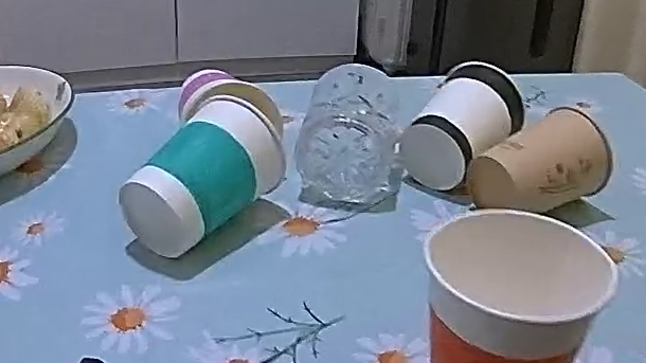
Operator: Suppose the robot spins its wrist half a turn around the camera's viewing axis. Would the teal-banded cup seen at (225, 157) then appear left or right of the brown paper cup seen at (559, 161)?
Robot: Right
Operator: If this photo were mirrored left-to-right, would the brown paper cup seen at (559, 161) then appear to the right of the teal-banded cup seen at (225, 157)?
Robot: No
